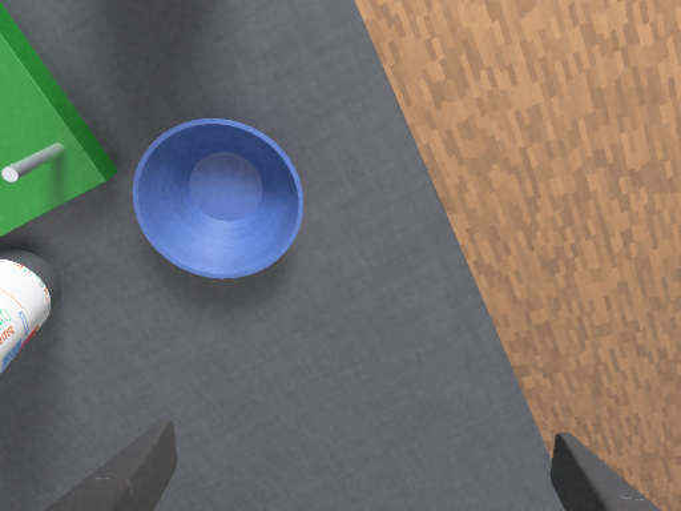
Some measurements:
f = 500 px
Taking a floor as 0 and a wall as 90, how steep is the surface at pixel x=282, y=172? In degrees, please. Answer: 56
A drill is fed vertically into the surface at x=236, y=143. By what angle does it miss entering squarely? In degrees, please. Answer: 54
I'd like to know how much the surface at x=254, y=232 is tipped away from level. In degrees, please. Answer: 54
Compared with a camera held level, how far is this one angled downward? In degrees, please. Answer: 65
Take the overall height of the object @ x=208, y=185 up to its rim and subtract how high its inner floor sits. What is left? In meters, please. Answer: 0.029
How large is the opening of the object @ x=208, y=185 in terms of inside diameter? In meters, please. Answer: 0.081
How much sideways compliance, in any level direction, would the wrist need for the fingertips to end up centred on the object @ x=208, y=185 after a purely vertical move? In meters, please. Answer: 0.052
